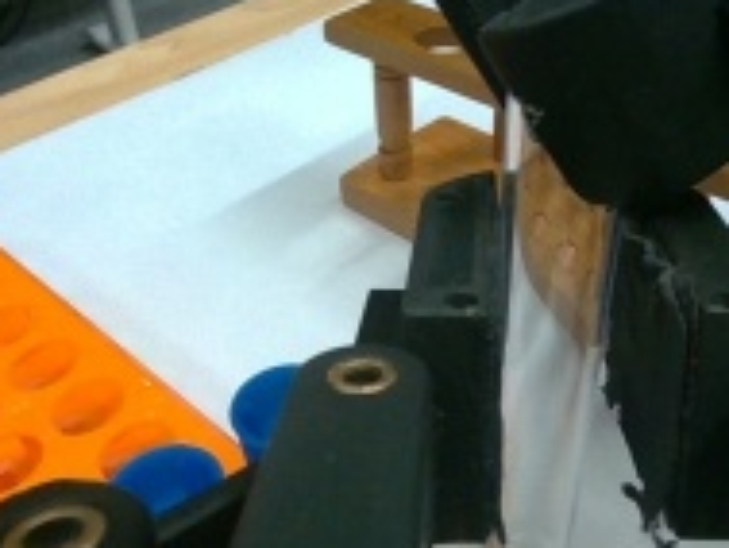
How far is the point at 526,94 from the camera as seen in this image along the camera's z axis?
0.078 meters

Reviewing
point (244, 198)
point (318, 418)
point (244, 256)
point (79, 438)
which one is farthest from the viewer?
point (244, 198)

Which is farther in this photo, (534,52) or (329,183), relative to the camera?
(329,183)

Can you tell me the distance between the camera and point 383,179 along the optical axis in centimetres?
35.4

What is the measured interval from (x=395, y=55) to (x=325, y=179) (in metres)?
0.100

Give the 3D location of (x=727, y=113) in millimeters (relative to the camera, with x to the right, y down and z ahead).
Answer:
(35, -15, 76)

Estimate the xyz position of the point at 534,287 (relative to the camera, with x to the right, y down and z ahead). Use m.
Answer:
(0.017, 0.001, 0.083)

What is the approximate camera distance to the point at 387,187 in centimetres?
34.9

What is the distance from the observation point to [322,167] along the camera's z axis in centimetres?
39.2

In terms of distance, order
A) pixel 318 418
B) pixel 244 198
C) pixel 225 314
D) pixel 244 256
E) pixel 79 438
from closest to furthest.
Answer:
pixel 318 418, pixel 79 438, pixel 225 314, pixel 244 256, pixel 244 198

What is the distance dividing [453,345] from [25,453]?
0.567 feet

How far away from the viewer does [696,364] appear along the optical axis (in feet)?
0.236

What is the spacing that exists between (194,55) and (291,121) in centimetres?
14.3

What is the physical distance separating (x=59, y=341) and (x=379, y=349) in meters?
0.191

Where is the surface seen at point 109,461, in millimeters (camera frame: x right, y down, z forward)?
(-61, 45, 217)

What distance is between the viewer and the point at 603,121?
76 mm

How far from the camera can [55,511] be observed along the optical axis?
65 millimetres

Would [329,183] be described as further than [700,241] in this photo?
Yes

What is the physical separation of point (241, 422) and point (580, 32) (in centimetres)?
6.8

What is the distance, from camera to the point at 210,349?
0.309 meters

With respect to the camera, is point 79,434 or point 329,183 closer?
point 79,434

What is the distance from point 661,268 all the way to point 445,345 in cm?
2.2

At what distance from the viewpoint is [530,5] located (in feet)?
0.246
